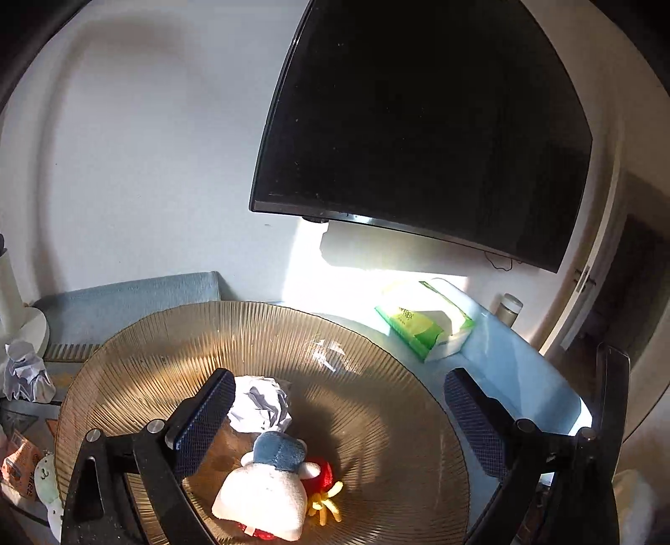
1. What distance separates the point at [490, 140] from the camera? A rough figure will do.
25 cm.
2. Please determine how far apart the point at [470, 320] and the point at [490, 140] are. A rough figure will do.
approx 26 cm
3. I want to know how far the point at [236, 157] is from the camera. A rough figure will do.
About 25 cm.
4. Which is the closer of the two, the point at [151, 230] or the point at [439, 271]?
The closer one is the point at [151, 230].
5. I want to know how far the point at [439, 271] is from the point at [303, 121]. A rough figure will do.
About 42 cm apart.
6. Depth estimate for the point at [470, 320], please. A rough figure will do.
Looks like 35 cm.
